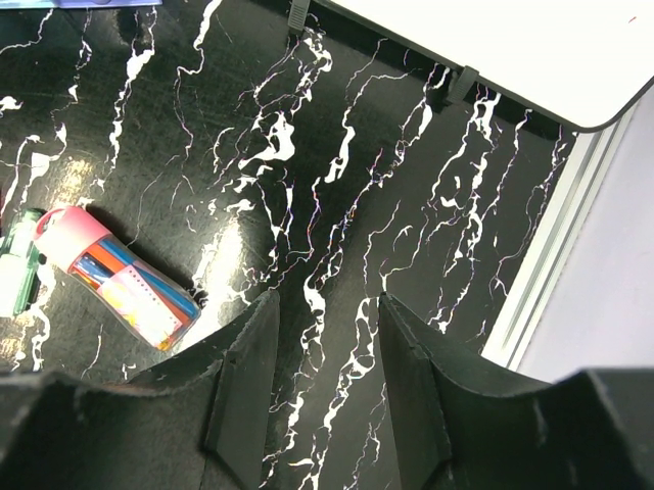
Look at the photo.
How wide does the pink cap measure? I need it in cm. Reply in plain English.
That'd be about 4.1 centimeters.
how far apart the whiteboard seen at [575, 58] and the pink cap seen at [66, 230]
I need it in cm. Reply in plain English.
Somewhere around 41.1 centimeters.
